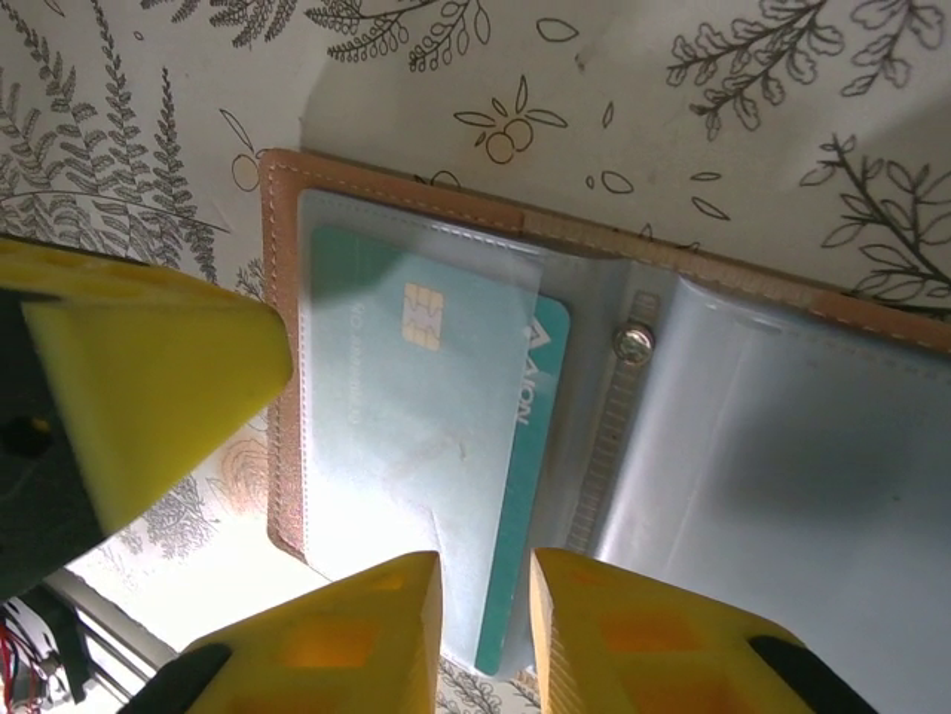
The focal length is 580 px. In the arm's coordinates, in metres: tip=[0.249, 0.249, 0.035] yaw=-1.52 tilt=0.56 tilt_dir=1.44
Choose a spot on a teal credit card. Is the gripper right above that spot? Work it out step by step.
Teal credit card: at (431, 402)
Going straight down, the gripper lands at: (526, 531)
Gap right in the picture ≈ -0.019 m
Gap up in the picture ≈ 0.022 m
Picture right, in the arm's axes = (cos(yaw), sin(yaw)) = (cos(-1.52), sin(-1.52)) = (0.051, -0.999)
Picture up, in the arm's axes = (-sin(yaw), cos(yaw)) = (0.999, 0.051)
Move = gap right × picture right + gap up × picture up = -0.019 × (0.051, -0.999) + 0.022 × (0.999, 0.051) = (0.021, 0.020) m
Goal = tip + move = (0.249, 0.249) + (0.021, 0.020) = (0.270, 0.269) m
Distance to move = √(0.021² + 0.020²) = 0.029 m
Lined up (within 0.02 m)? 0.029 ≥ 0.02, so no
